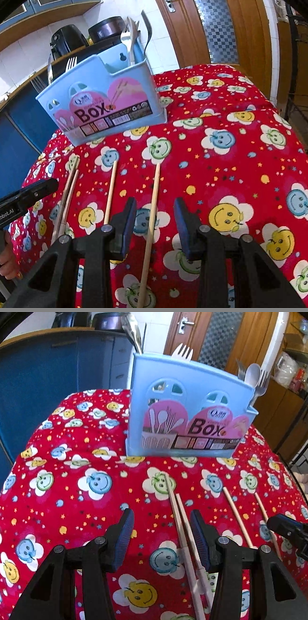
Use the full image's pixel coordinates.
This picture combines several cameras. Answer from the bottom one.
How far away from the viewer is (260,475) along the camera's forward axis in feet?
0.680

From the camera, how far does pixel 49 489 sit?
139 millimetres

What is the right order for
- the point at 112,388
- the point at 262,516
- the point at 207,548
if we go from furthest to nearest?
1. the point at 112,388
2. the point at 262,516
3. the point at 207,548

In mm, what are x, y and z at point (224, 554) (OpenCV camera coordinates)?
(37, 46, 60)

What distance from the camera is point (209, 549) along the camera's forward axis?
67 mm

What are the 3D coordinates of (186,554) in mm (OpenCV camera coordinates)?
(31, 86, 120)

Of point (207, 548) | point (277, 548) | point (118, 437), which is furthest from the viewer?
point (118, 437)

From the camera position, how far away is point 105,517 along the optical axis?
0.139 metres

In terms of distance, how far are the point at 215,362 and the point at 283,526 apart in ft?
4.437

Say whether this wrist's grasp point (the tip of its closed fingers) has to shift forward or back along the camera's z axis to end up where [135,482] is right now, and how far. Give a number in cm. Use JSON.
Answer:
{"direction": "forward", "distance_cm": 3.6}

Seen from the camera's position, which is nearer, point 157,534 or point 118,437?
point 157,534

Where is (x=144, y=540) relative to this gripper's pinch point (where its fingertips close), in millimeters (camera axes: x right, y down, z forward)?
(-19, 30, 1)

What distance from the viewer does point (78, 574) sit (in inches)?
3.64

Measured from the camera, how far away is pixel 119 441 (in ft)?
0.762

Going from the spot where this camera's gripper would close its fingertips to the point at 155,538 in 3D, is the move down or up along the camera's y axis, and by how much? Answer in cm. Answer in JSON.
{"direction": "down", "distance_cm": 3.0}

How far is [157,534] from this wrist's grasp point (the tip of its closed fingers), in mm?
27

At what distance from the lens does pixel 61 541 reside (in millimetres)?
110

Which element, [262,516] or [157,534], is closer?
[157,534]

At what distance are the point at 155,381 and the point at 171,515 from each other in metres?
0.140

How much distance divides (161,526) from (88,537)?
76mm

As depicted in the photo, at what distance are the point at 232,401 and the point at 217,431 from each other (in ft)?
0.160

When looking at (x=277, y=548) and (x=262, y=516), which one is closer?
(x=277, y=548)

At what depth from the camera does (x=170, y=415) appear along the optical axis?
156 mm

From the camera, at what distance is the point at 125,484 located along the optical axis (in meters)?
0.160

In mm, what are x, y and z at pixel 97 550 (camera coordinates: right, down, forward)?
(-32, 45, 65)

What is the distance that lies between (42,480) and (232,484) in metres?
0.260

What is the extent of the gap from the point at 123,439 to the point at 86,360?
0.667 m
